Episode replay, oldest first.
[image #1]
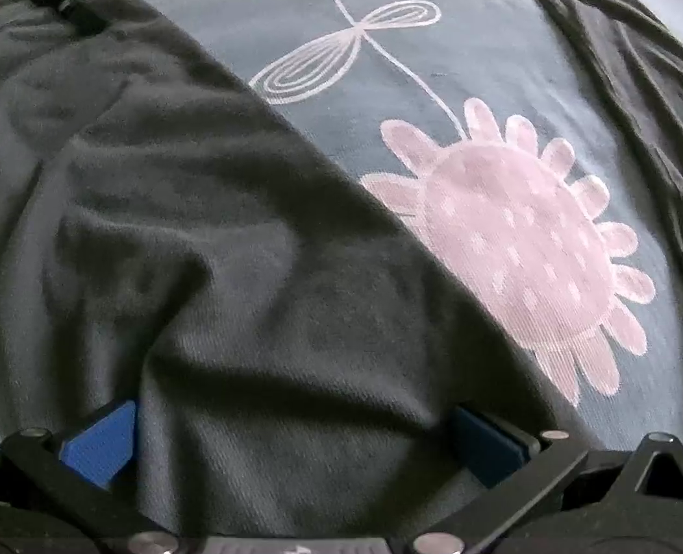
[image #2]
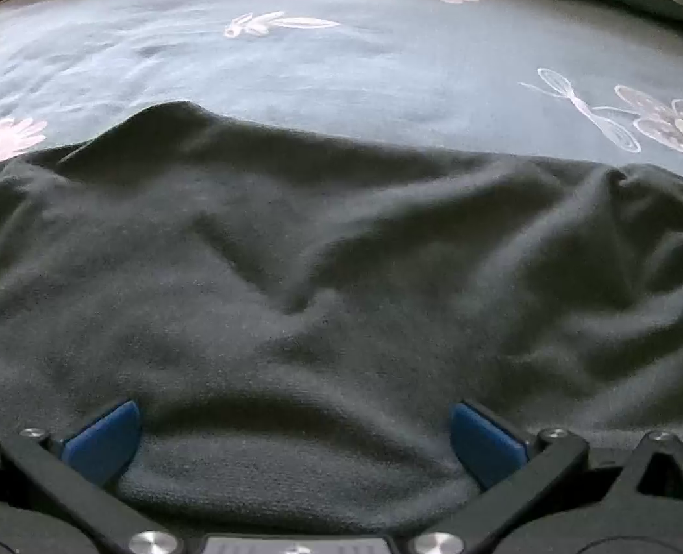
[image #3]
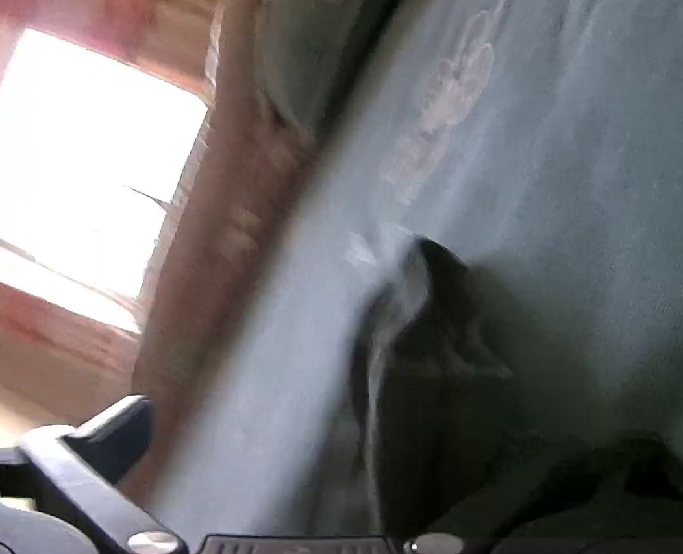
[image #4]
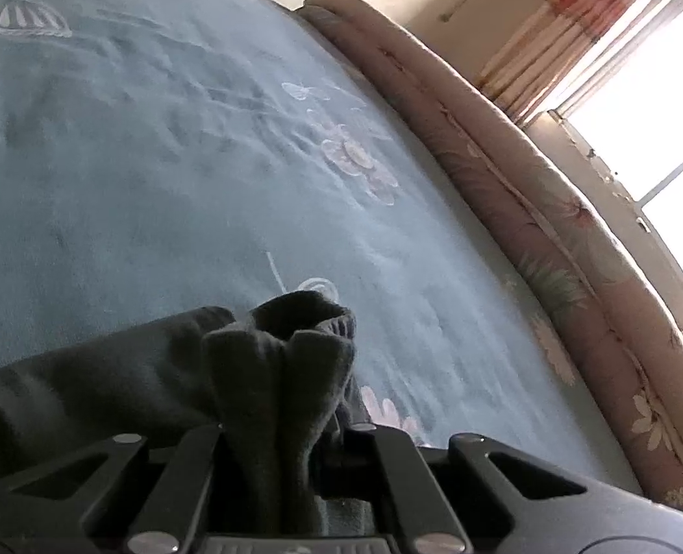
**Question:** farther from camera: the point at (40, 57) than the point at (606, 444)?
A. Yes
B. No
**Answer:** B

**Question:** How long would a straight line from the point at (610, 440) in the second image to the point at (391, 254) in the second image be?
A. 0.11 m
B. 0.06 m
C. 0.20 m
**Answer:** A

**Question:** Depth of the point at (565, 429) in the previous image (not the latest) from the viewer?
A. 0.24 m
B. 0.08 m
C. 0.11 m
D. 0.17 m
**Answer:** C

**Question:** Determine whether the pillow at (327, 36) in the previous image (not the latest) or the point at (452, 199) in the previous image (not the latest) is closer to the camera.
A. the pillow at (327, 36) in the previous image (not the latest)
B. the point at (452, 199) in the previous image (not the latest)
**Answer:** B

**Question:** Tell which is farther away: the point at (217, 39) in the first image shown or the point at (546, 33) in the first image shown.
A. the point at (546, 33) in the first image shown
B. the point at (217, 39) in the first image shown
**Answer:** A

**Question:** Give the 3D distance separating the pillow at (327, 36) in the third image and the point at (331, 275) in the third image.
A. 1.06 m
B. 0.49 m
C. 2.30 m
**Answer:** B

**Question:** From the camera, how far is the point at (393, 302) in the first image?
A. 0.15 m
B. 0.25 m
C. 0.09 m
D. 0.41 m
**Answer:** A

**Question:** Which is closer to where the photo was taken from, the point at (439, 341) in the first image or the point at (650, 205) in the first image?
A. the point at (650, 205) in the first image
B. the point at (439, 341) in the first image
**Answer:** B

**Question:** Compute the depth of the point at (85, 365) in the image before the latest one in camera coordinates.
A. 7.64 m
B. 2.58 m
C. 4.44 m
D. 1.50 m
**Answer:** B

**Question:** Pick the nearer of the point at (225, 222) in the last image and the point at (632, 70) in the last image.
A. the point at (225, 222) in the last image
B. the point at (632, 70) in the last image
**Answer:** A

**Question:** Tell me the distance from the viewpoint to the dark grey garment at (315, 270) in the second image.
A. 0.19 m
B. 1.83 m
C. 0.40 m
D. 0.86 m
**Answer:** A

